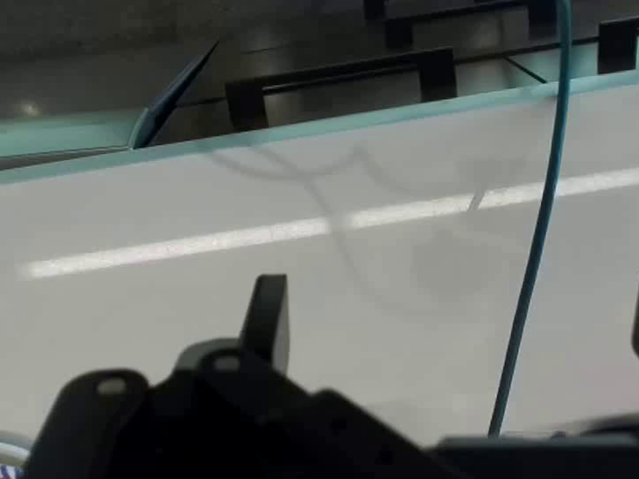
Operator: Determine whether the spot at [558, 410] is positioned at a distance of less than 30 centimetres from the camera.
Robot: no
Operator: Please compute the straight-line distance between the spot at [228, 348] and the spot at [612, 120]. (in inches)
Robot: 14.4 inches
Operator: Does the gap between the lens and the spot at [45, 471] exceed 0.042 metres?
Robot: yes
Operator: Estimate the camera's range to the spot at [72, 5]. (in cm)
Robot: 124.8 centimetres
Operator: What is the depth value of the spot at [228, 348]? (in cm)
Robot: 12.1 centimetres
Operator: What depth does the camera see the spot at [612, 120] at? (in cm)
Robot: 40.7 centimetres
